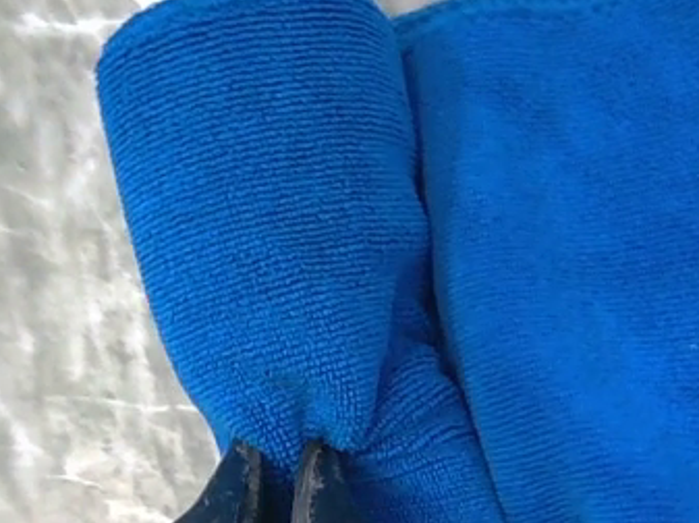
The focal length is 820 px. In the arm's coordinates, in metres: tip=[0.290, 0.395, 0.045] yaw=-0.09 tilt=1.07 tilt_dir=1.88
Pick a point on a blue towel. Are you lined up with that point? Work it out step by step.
Blue towel: pixel (585, 241)
Where the gripper would land if it went straight down: (374, 451)
Error right in the image ~ 0.047 m
Error up in the image ~ 0.039 m
Image right, in the arm's axes = (cos(yaw), sin(yaw)) = (cos(-0.09), sin(-0.09)) = (0.996, -0.090)
Image up, in the arm's axes = (-sin(yaw), cos(yaw)) = (0.090, 0.996)
Move = error right * image right + error up * image up = 0.047 * (0.996, -0.090) + 0.039 * (0.090, 0.996) = (0.050, 0.035) m
Goal = tip + move = (0.290, 0.395) + (0.050, 0.035) = (0.340, 0.430) m
Distance to move = sqrt(0.050**2 + 0.035**2) = 0.061 m
Lined up (within 0.02 m)? 0.061 >= 0.02, so no
